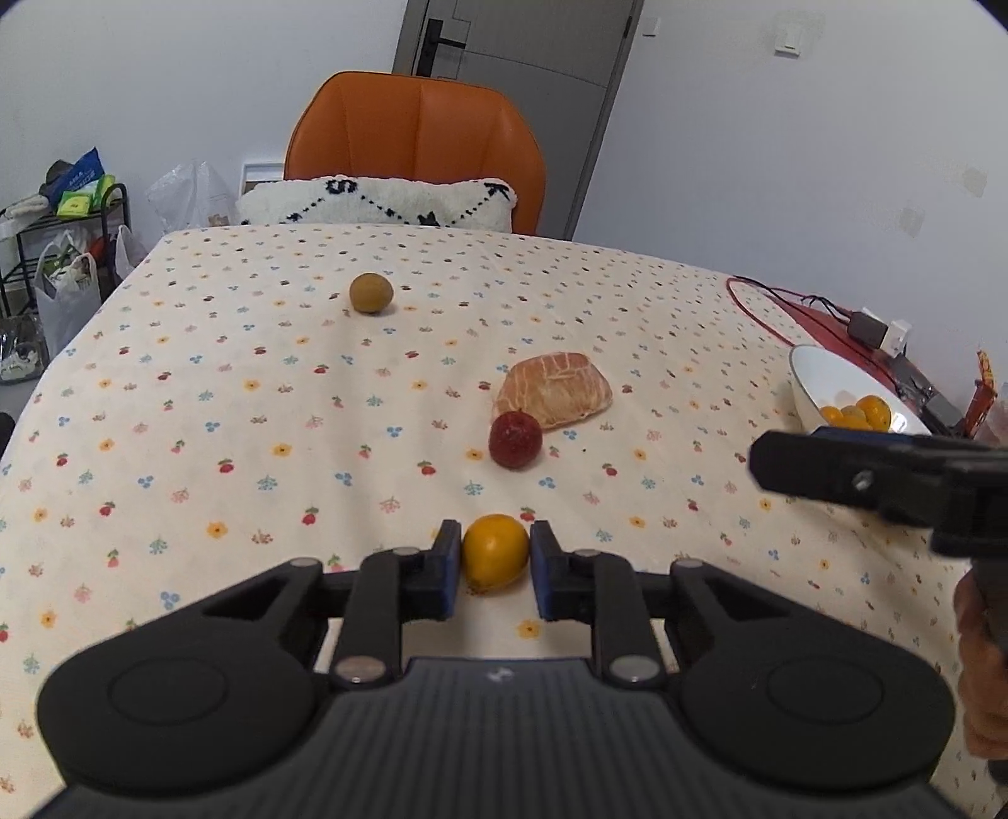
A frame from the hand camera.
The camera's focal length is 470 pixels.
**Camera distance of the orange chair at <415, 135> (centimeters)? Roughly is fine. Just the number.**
75

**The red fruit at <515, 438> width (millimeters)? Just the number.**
24

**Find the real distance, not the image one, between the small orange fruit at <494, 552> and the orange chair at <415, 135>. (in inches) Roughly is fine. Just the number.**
33

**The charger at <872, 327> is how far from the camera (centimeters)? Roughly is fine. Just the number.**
55

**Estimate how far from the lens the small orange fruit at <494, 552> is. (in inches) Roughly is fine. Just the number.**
6

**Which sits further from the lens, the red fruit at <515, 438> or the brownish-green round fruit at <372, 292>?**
brownish-green round fruit

